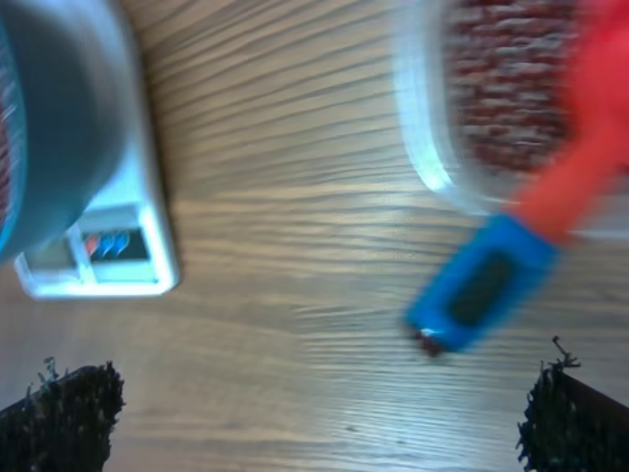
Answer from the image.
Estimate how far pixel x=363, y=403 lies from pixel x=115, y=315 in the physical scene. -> 8.1 inches
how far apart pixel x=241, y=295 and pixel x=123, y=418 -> 6.8 inches
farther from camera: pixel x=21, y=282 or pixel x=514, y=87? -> pixel x=21, y=282
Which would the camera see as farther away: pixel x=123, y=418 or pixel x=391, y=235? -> pixel x=123, y=418
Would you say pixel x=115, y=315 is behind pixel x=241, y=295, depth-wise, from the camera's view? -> yes
